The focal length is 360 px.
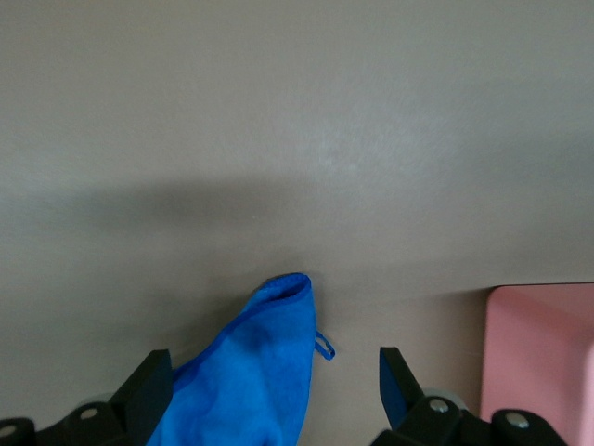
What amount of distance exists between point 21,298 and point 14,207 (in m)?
0.066

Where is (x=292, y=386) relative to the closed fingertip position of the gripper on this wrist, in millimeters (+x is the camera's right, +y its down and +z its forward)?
(6, 53, 87)

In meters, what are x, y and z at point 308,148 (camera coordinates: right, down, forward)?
(0.007, -0.053, 0.252)

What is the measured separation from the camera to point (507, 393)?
0.240 m

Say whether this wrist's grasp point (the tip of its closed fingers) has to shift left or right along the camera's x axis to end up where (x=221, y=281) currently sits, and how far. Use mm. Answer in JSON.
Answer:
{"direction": "left", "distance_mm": 46}

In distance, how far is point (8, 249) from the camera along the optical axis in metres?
0.251

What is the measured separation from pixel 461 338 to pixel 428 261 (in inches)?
2.71

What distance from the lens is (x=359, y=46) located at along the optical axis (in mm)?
245

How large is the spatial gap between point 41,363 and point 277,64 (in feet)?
0.908

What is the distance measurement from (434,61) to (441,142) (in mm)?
56

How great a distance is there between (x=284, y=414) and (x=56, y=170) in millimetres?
231

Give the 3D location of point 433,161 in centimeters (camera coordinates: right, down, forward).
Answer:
(9.7, -4.6, 25.8)

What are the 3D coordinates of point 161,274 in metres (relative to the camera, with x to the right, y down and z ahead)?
(-0.100, 0.036, 0.260)

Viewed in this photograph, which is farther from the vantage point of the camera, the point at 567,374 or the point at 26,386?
the point at 26,386

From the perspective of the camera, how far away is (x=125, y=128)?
0.801 ft

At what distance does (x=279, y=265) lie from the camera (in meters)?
0.264

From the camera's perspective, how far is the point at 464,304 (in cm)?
27.5

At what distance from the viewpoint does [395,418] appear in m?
0.123

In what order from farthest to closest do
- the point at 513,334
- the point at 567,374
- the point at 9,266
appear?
the point at 9,266 → the point at 513,334 → the point at 567,374

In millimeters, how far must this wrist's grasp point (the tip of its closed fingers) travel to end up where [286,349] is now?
89

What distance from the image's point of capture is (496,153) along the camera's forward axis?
26.0 centimetres

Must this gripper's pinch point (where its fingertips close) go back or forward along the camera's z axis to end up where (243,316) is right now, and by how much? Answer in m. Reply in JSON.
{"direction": "forward", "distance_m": 0.085}

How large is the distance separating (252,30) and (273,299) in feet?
0.607

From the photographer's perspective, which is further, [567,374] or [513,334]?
[513,334]

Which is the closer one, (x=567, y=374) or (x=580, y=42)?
(x=567, y=374)

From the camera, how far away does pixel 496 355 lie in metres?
0.253

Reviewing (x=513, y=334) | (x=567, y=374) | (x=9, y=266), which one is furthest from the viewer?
(x=9, y=266)
